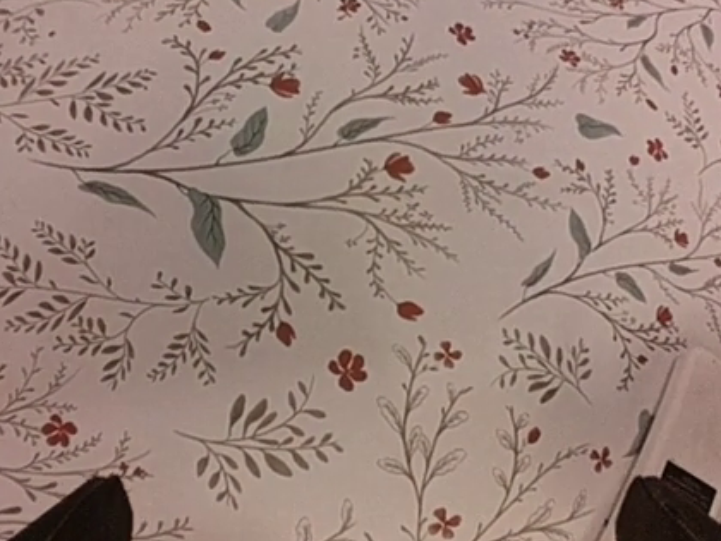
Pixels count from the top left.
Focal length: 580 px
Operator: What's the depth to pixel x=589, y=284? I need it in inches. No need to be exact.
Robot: 11 inches.
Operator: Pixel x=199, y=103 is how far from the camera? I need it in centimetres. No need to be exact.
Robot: 28 centimetres.
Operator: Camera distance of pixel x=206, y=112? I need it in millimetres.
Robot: 282 millimetres.
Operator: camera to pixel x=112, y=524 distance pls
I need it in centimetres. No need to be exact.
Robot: 9 centimetres.
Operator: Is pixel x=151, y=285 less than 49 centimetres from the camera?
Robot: Yes.
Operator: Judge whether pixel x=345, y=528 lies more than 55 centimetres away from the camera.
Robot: No.
